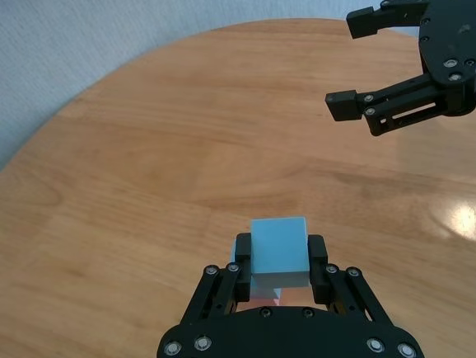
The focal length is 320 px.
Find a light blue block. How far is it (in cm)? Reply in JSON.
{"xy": [278, 238], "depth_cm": 16.7}
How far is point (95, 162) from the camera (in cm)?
36.2
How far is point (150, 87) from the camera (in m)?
0.422
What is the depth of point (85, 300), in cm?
27.0
